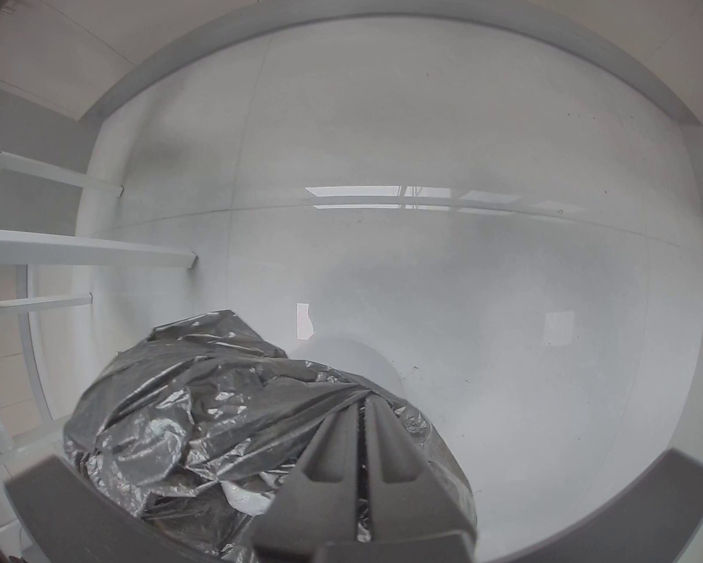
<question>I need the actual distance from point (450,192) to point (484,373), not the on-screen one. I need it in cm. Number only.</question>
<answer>26.6</answer>
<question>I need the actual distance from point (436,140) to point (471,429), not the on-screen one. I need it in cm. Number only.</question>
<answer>44.8</answer>
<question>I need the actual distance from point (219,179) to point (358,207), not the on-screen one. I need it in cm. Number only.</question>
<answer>26.0</answer>
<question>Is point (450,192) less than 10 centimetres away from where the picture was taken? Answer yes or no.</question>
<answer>no</answer>
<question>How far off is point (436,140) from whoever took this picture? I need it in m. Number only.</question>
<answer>0.288</answer>
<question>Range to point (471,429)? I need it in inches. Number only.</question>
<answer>11.3</answer>
